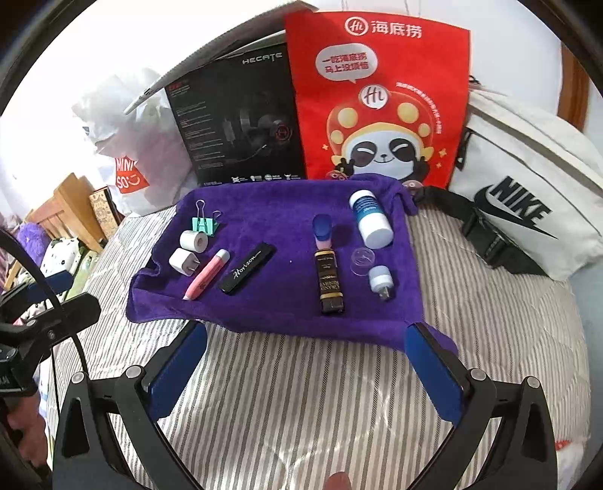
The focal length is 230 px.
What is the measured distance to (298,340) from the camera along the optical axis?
0.717 ft

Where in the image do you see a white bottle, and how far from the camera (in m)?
(371,218), 0.257 m

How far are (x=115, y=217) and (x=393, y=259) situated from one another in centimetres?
86.3

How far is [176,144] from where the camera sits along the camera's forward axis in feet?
1.087

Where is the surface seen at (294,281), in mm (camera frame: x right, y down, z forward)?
(-13, 29, 258)

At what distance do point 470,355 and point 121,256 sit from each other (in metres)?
0.553

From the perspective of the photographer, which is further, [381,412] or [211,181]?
[211,181]

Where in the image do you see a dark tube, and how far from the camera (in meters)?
[331,283], 0.239 meters

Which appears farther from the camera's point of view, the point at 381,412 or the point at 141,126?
the point at 141,126

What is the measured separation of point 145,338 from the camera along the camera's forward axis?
233 mm

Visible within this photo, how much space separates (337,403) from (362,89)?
345mm

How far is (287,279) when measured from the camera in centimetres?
26.1

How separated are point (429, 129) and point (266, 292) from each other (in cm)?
29.4

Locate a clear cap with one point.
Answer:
(362, 259)

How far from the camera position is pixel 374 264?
24.5cm

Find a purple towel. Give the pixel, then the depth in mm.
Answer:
[286, 210], 334 mm

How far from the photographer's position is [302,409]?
177mm

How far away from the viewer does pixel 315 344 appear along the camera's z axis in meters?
0.214

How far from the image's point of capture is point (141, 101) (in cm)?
19.9

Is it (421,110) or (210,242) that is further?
(210,242)

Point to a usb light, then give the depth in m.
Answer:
[381,281], 0.221 m

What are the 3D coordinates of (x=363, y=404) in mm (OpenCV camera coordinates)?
(51, 132, 171)
